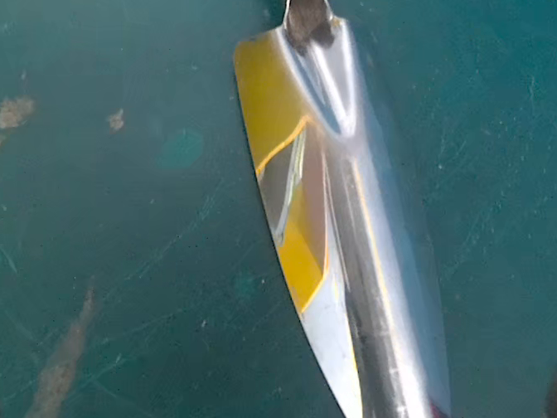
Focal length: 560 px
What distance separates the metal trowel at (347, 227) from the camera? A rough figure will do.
20 centimeters
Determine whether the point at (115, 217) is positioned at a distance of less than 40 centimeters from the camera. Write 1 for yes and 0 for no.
1
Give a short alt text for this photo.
Shiny metal trowel on a green surface
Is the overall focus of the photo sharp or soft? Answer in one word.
Soft
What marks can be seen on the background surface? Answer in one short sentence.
It has thin scratches and a few brownish worn patches.
